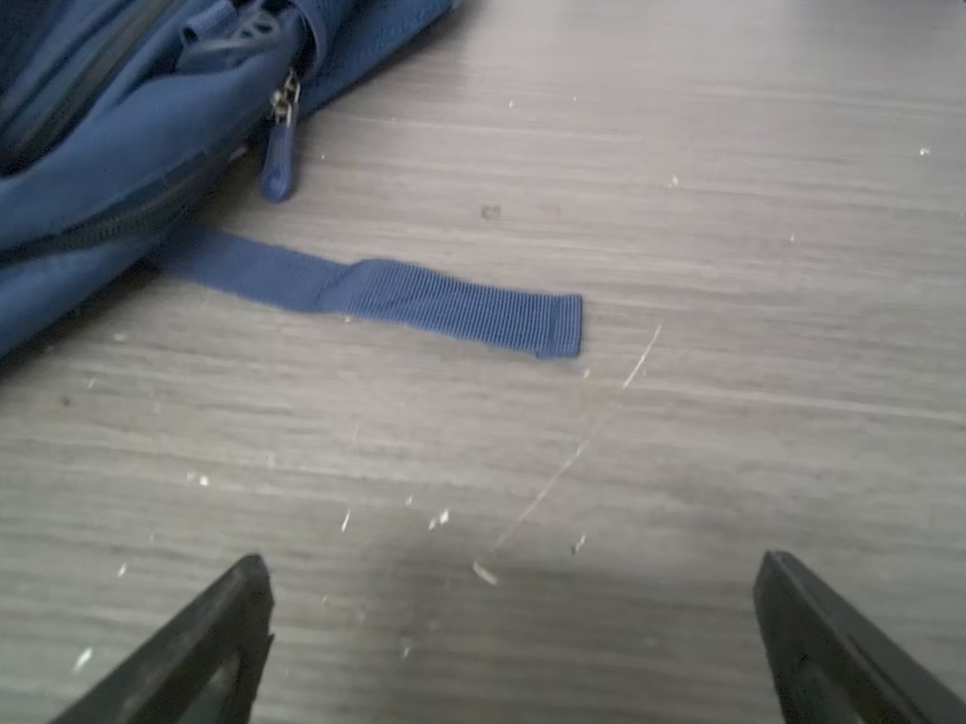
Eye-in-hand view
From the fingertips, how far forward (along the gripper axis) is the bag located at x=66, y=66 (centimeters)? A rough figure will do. roughly 13 centimeters
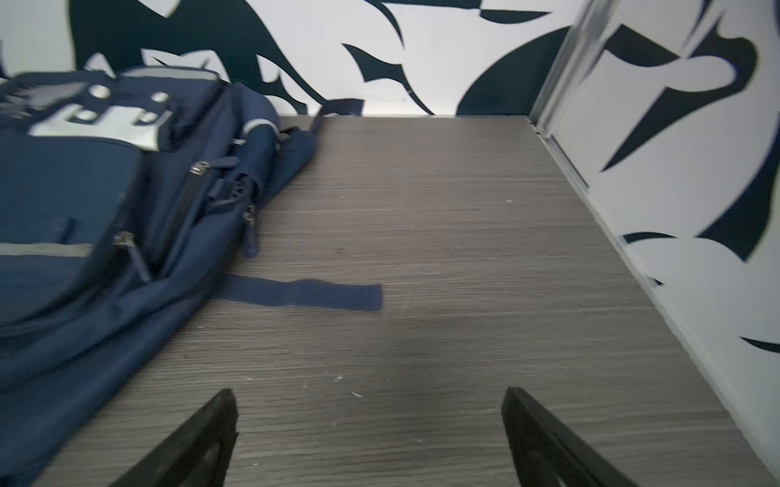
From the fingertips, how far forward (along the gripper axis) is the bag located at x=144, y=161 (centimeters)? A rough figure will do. roughly 19 centimeters
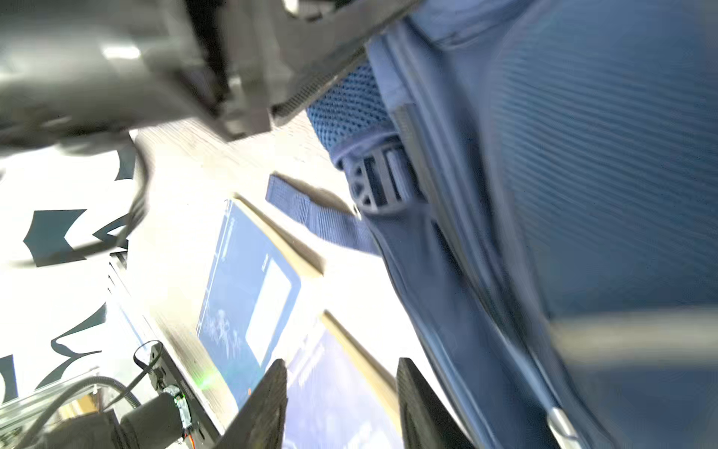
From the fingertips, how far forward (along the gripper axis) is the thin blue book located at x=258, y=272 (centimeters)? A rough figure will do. roughly 13 centimeters
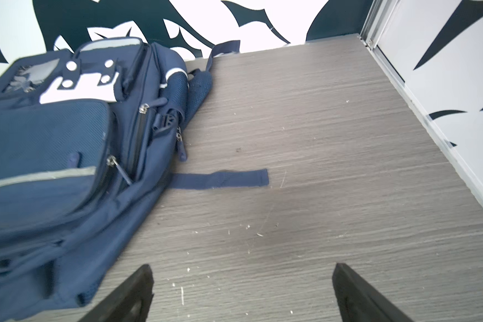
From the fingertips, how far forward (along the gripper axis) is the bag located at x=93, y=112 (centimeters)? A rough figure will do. roughly 19 centimeters
